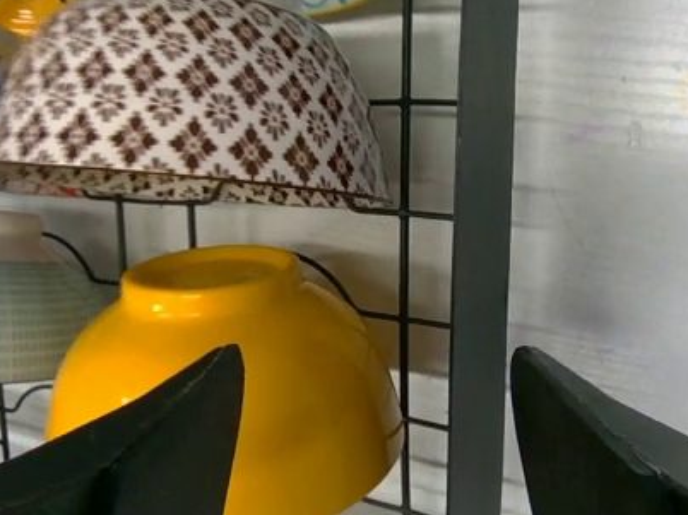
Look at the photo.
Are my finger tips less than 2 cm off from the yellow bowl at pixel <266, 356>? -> no
